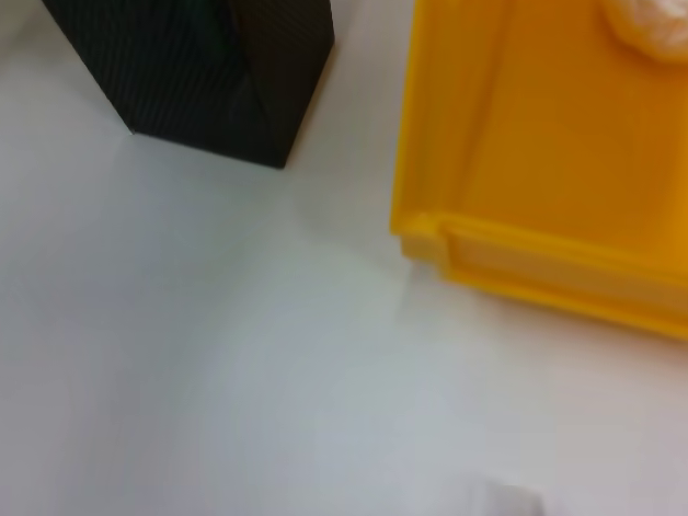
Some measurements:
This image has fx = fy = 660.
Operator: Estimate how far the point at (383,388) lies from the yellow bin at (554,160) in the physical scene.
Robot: About 11.3 centimeters.
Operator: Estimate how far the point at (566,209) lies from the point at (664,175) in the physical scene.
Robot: About 4.0 centimeters.
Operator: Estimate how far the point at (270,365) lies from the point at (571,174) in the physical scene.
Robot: About 13.7 centimeters.
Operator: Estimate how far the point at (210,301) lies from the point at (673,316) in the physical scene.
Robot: About 16.0 centimeters.
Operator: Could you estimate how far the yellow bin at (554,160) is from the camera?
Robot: About 26.3 centimeters.
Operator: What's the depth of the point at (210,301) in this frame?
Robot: About 25.6 centimeters.
